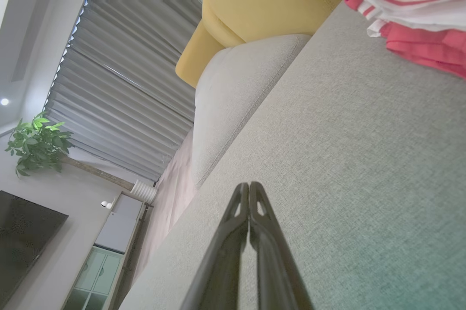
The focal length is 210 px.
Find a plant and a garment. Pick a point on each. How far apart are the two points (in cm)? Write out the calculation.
Plant: pixel (35, 144), depth ≈ 252.7 cm
Garment: pixel (445, 38), depth ≈ 12.1 cm
Gap in the image plane ≈ 273.7 cm
Depth gap = 252.7 − 12.1 = 240.6 cm
Straight-line distance = √(gap in the image plane² + depth gap²) = √(273.7² + 240.6²) = 364.4 cm
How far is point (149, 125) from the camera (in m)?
3.587
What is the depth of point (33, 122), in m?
2.630
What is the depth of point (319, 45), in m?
0.313
